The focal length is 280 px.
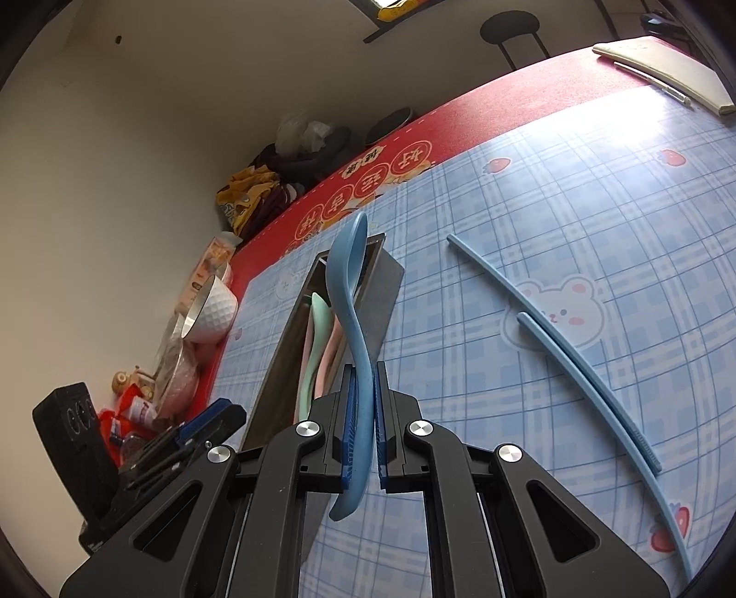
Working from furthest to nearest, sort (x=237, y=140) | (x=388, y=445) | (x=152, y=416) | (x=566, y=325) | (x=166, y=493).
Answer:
1. (x=237, y=140)
2. (x=152, y=416)
3. (x=566, y=325)
4. (x=388, y=445)
5. (x=166, y=493)

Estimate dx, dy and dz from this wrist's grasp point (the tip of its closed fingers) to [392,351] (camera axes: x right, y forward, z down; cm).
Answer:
(2.1, 8.5, -0.2)

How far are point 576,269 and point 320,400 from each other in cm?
16.4

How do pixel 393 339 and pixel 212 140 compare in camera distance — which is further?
pixel 212 140

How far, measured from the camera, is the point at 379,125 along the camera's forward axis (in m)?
0.992

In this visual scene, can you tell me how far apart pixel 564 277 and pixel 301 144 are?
1.082m

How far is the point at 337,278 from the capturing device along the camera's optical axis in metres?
0.113

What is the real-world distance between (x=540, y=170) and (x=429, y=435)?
237 mm

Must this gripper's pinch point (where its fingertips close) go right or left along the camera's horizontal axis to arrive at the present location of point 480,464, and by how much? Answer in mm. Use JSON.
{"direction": "right", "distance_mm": 32}

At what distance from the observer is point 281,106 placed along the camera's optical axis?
98.6 cm

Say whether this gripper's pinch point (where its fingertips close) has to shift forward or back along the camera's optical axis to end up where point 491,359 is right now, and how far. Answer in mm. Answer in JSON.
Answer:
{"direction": "forward", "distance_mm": 27}

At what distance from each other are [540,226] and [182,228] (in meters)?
1.062

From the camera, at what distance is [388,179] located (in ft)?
1.210

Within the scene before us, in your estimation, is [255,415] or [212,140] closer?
[255,415]

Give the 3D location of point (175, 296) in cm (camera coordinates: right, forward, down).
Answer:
(-61.9, 79.1, -3.3)

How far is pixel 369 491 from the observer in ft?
0.531

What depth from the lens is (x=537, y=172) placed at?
19.3 centimetres

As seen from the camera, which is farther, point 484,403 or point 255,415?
point 255,415

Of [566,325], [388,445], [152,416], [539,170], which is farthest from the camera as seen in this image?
[152,416]

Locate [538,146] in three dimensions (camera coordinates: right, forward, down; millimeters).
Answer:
(169, 204, -154)

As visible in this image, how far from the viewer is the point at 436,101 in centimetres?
90.5

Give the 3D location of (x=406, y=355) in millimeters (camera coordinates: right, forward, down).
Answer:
(32, 203, 36)

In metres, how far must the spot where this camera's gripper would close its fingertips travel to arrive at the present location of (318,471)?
0.066

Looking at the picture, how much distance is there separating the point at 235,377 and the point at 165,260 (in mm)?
670

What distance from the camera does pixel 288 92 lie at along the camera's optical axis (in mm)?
929

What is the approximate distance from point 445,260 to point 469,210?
56mm

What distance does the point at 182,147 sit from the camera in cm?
87.9
